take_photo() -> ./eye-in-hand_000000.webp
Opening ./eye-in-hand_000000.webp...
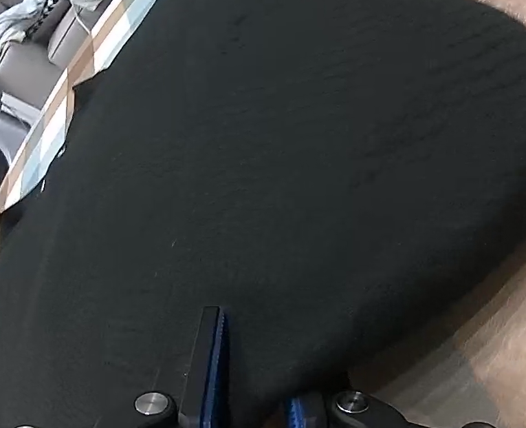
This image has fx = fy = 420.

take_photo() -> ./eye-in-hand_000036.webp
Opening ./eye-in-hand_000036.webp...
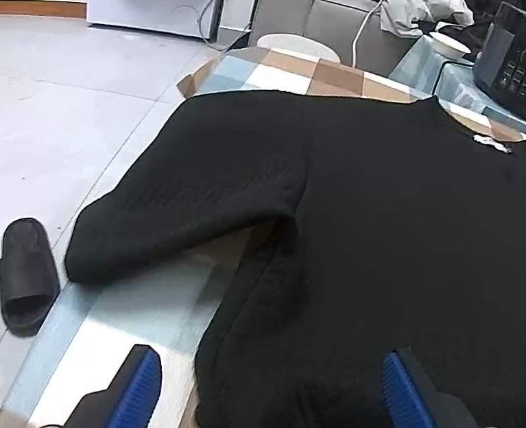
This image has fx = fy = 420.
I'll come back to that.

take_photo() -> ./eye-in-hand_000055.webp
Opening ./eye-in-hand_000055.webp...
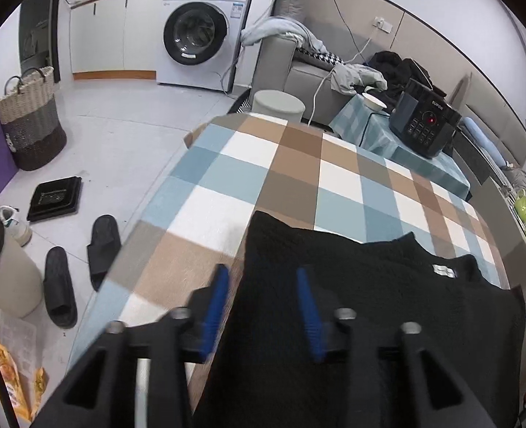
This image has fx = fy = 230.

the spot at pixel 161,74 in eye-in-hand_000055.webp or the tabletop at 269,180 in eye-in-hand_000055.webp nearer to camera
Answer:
The tabletop at 269,180 in eye-in-hand_000055.webp
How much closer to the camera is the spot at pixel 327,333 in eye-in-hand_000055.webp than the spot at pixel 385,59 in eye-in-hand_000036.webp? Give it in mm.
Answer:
1371 millimeters
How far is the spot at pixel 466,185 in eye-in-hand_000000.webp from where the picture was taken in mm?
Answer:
90 millimeters
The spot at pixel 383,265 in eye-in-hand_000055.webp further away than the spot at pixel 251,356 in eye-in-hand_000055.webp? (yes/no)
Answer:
Yes
